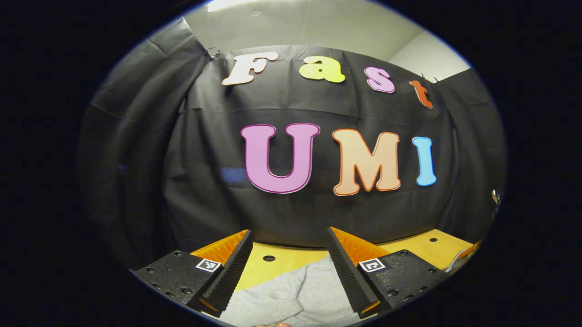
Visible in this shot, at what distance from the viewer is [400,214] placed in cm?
49.9

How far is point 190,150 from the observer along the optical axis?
1.744ft

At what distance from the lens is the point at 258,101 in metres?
0.579

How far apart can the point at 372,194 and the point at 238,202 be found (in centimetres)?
57.5

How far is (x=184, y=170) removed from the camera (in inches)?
20.33

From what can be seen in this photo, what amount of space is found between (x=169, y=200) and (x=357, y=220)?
85.4 cm

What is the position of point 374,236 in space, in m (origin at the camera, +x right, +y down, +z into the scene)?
(0.402, 0.387, 0.533)

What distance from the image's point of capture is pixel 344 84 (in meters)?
0.580

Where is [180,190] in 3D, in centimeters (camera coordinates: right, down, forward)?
(-48.9, 12.5, 49.9)

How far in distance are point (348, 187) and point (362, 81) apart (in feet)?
2.058

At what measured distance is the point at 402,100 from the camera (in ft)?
1.814

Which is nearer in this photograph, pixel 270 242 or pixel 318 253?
pixel 318 253

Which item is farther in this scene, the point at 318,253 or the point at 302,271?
the point at 318,253

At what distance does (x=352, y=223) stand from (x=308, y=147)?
42.1 centimetres

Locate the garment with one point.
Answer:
[291,295]

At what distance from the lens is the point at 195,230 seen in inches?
19.85

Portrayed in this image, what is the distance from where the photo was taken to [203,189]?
53.8 centimetres
